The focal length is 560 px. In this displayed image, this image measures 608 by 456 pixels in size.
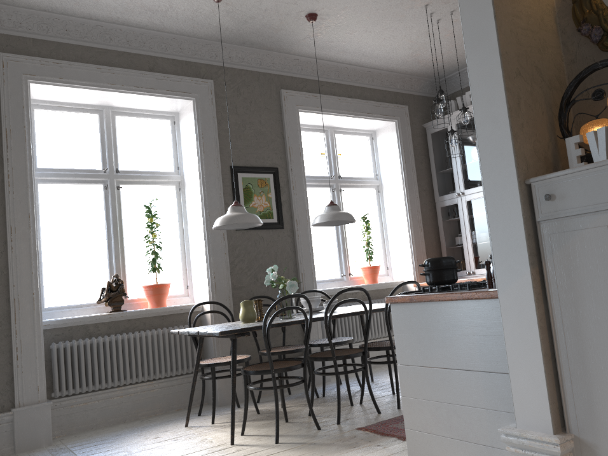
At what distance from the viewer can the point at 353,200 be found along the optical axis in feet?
36.7

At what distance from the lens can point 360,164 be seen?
37.5 ft

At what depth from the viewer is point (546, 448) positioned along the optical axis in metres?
2.12

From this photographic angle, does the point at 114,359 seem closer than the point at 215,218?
Yes

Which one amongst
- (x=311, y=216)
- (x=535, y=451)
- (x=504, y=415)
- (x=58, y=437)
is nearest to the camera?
(x=535, y=451)

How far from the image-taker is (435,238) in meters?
6.70

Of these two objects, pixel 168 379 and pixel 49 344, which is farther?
pixel 168 379

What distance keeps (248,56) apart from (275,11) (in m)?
0.85

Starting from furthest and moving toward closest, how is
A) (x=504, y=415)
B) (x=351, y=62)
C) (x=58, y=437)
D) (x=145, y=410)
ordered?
(x=351, y=62) → (x=145, y=410) → (x=58, y=437) → (x=504, y=415)

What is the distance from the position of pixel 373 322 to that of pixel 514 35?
4271 mm

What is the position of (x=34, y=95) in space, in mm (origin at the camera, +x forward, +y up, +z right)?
(4777, 1103, -2242)

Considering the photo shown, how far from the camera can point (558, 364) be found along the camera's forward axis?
2.16 metres

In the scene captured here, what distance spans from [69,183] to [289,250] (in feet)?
6.84

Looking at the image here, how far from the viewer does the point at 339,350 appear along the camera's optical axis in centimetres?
434

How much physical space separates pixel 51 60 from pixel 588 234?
4220 millimetres

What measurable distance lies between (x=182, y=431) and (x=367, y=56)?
408 centimetres

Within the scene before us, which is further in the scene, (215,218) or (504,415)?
(215,218)

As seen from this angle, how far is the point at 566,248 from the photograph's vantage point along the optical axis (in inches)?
83.4

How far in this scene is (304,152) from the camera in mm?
10710

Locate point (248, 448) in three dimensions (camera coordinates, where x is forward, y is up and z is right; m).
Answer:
(3.50, -1.36, -0.34)

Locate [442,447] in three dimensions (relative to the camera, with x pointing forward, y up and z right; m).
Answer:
(2.70, -1.06, 0.67)

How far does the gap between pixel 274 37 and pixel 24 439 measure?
391cm

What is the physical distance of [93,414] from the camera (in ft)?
15.1
